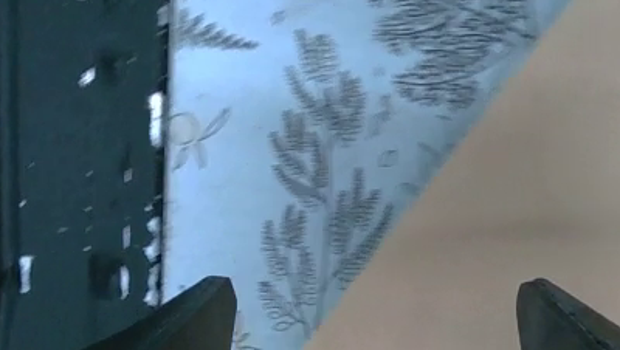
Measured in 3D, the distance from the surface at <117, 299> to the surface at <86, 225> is 0.024 meters.
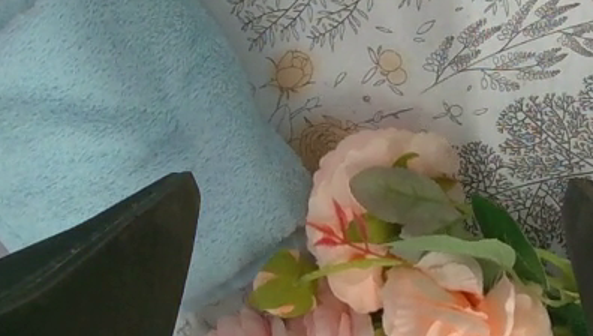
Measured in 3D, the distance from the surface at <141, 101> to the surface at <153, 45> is 0.026 meters.
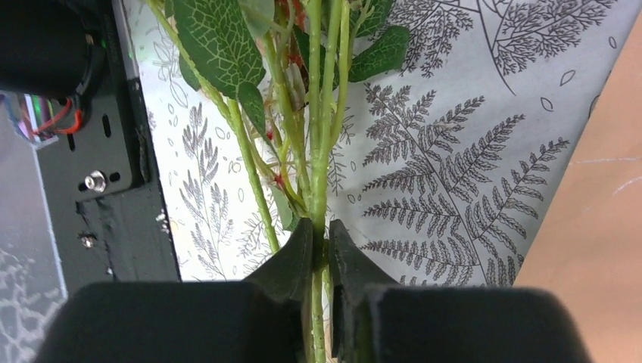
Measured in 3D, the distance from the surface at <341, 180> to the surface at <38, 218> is 0.267 meters.
